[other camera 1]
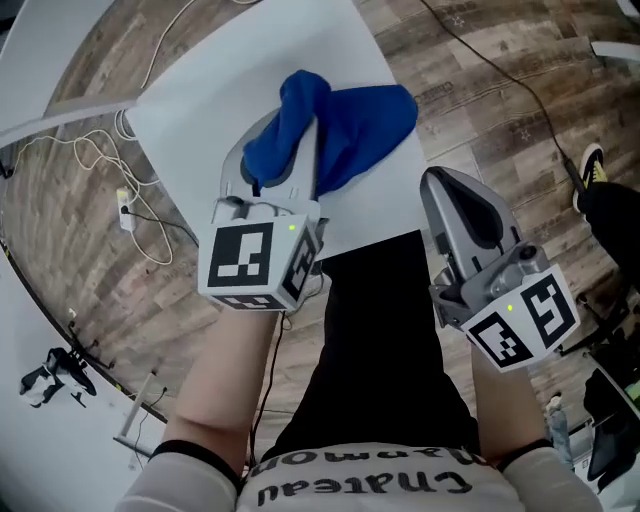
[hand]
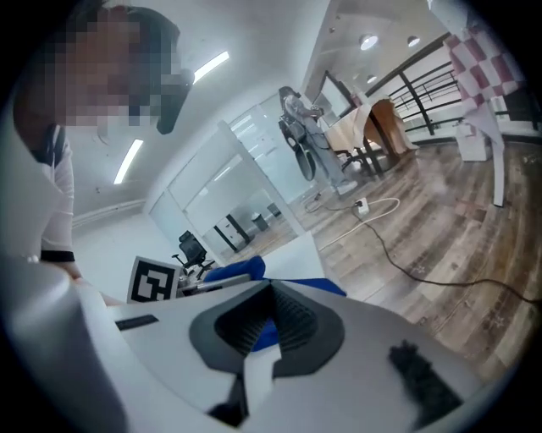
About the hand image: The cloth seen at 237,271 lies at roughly 0.21 m from the camera.
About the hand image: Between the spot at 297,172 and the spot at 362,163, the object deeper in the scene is the spot at 297,172.
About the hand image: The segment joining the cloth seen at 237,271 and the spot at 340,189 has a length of 1.59 m.
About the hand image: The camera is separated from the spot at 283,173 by 2.86 m.
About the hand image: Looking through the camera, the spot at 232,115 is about 2.49 m away.
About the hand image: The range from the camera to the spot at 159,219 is 3.08 m.
